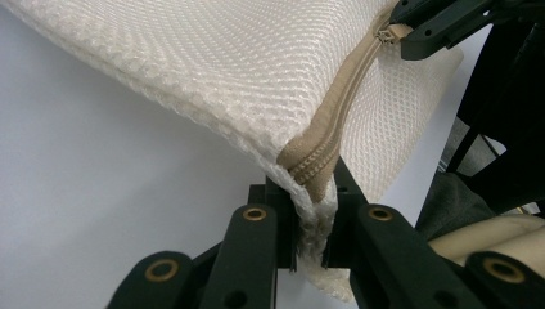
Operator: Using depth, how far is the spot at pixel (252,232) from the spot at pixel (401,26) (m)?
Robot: about 0.141 m
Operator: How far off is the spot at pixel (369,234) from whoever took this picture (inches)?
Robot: about 2.4 in
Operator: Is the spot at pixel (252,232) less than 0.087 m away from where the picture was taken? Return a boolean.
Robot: true
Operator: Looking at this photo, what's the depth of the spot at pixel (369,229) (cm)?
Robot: about 6.2 cm
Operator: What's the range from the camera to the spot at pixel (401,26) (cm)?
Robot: about 14.7 cm
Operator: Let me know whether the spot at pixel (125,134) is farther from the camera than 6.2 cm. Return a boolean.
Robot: true
